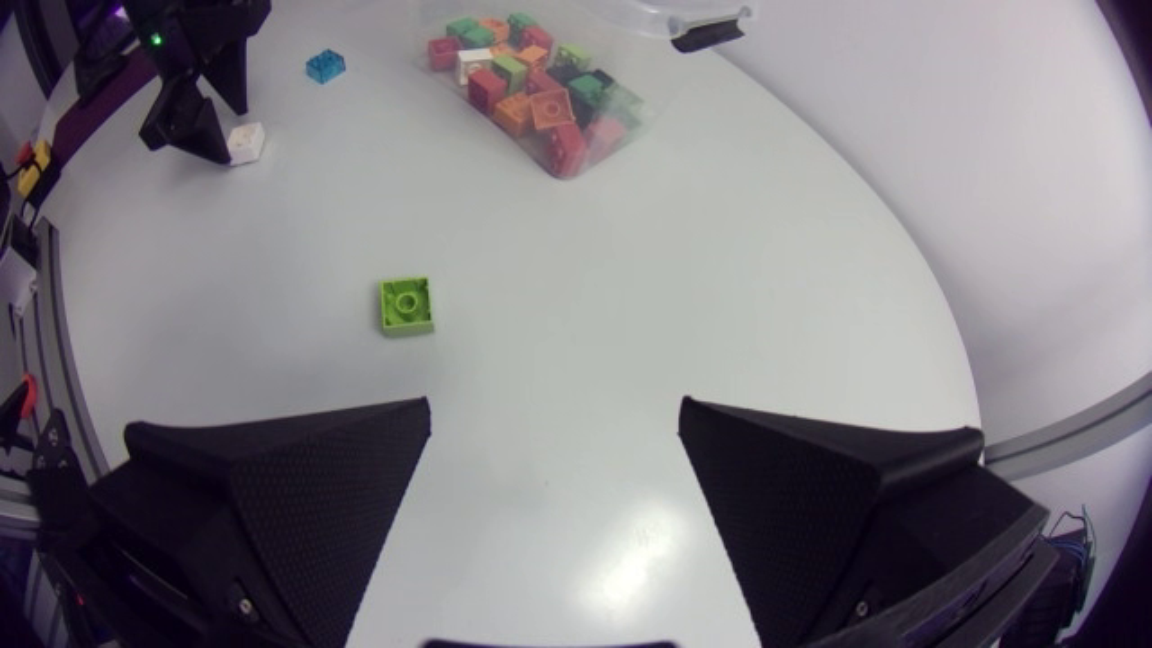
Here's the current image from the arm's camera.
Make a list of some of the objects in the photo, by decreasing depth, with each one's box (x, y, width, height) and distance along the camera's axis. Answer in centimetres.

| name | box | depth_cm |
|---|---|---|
| blue toy brick | [306, 49, 40, 36] | 31.8 |
| red toy brick | [427, 36, 34, 34] | 31.4 |
| orange toy brick | [493, 92, 40, 45] | 31.4 |
| red toy brick | [468, 68, 40, 47] | 31.4 |
| red toy brick | [549, 122, 38, 56] | 29.6 |
| red toy brick | [585, 117, 41, 47] | 28.7 |
| orange toy brick | [529, 88, 45, 42] | 27.7 |
| lime green toy brick | [491, 56, 38, 39] | 27.5 |
| lime green toy brick | [459, 27, 36, 22] | 26.8 |
| orange toy brick | [526, 70, 37, 25] | 26.4 |
| lime green toy brick | [380, 277, 54, 60] | 25.0 |
| orange toy brick | [515, 45, 34, 25] | 24.8 |
| clear plastic container | [410, 0, 348, 178] | 24.4 |
| lime green toy brick | [567, 74, 38, 34] | 23.9 |
| lime green toy brick | [508, 13, 28, 34] | 23.1 |
| red toy brick | [518, 25, 36, 29] | 23.0 |
| lime green toy brick | [553, 43, 39, 27] | 22.4 |

